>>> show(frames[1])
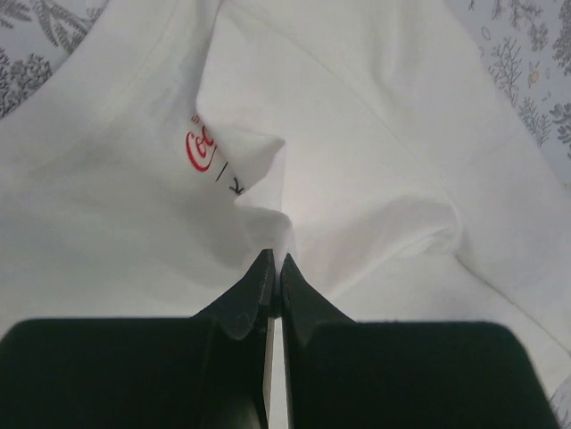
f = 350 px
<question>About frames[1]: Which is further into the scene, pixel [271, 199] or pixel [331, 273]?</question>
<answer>Pixel [331, 273]</answer>
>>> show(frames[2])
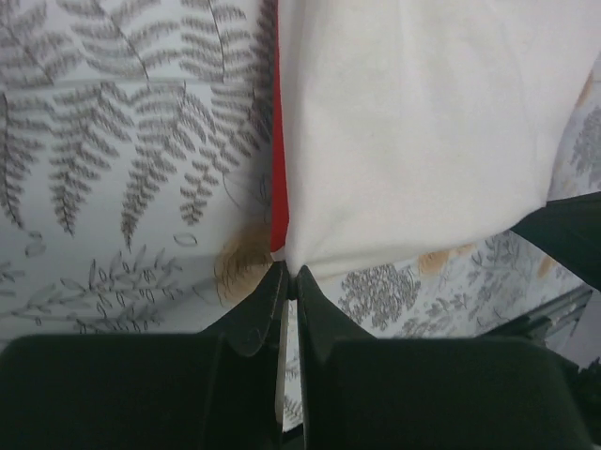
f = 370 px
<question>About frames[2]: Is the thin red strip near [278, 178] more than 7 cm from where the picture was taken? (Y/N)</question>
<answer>Y</answer>
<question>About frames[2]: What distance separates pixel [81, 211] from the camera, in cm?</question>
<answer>11.0 cm</answer>
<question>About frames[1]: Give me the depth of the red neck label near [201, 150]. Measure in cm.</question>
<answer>18.8 cm</answer>
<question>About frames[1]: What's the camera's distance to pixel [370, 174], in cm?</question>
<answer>23.5 cm</answer>
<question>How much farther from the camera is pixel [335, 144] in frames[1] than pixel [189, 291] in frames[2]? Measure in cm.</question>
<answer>7.4 cm</answer>
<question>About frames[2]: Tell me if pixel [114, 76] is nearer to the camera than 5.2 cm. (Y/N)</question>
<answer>N</answer>
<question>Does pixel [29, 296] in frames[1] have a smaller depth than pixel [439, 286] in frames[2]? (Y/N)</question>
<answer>Y</answer>
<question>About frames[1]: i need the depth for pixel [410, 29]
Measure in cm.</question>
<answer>20.9 cm</answer>
